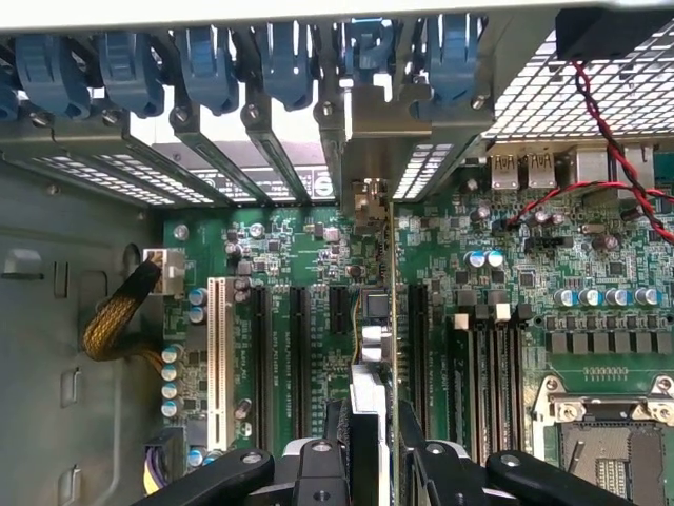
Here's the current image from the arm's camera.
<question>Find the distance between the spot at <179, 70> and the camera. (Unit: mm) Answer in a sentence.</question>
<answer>The distance between the lens and the spot at <179, 70> is 111 mm.</answer>
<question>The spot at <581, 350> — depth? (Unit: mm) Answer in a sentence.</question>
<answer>Seen from the camera, the spot at <581, 350> lies at a depth of 206 mm.</answer>
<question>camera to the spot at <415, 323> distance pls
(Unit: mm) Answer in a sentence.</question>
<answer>The camera is separated from the spot at <415, 323> by 212 mm.</answer>
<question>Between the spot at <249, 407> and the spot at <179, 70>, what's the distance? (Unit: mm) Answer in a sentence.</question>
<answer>The direct distance between the spot at <249, 407> and the spot at <179, 70> works out to 166 mm.</answer>
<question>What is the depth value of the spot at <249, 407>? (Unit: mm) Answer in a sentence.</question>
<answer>Looking through the camera, the spot at <249, 407> is about 216 mm away.</answer>
